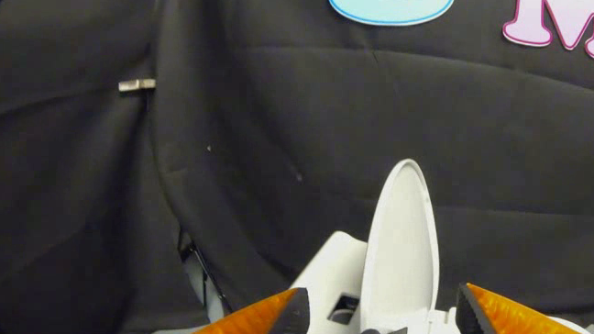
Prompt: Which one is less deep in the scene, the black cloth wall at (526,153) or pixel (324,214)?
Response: black cloth wall at (526,153)

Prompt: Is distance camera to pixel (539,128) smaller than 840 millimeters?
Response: yes

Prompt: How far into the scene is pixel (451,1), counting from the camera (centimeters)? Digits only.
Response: 43.6

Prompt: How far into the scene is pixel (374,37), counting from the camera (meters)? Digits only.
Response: 0.547

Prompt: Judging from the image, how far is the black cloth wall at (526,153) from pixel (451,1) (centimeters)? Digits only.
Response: 41.5

